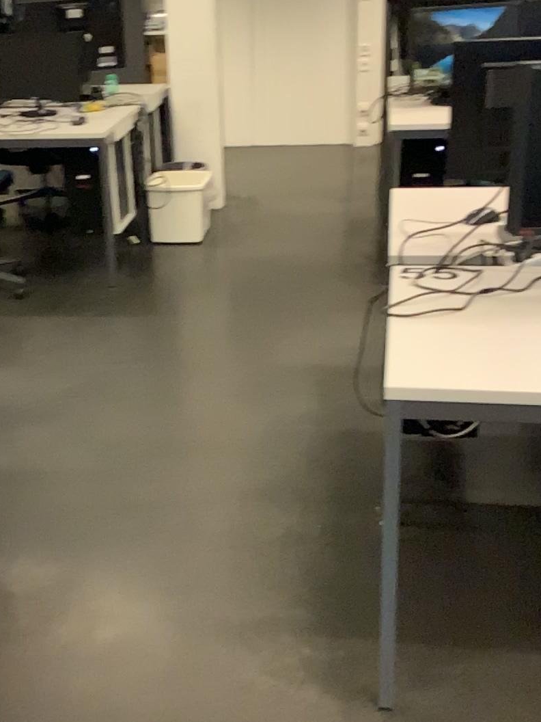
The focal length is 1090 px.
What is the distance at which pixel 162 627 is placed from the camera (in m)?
2.57

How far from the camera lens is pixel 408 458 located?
131 inches

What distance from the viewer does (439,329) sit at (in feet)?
7.54

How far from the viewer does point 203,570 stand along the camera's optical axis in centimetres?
280

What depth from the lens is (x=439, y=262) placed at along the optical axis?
2.78 m

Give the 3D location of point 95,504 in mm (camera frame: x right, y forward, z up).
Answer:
(-505, 3126, -415)

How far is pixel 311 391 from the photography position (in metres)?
3.85

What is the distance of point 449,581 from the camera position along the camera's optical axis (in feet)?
8.94

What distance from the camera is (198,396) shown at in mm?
3834

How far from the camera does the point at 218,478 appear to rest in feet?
10.7
